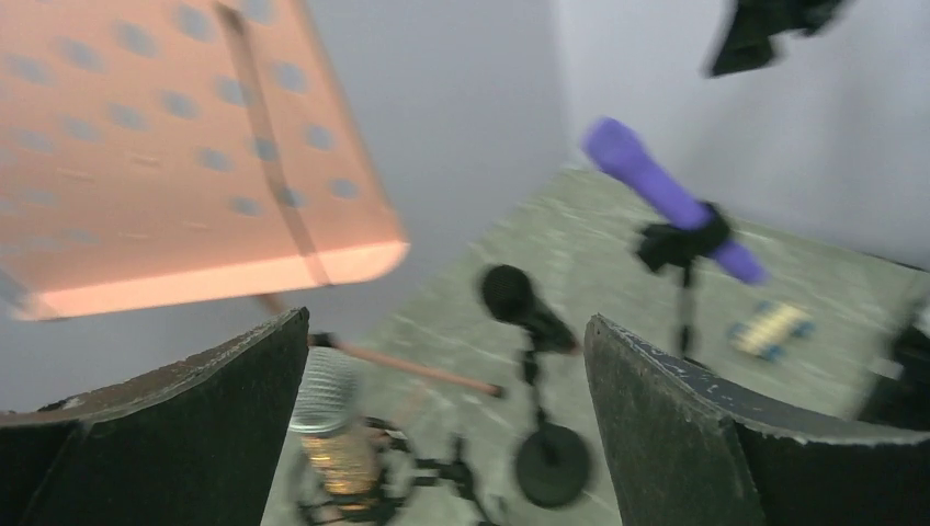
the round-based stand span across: 11 cm.
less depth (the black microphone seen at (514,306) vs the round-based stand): The black microphone.
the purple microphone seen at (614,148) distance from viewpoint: 44 cm.
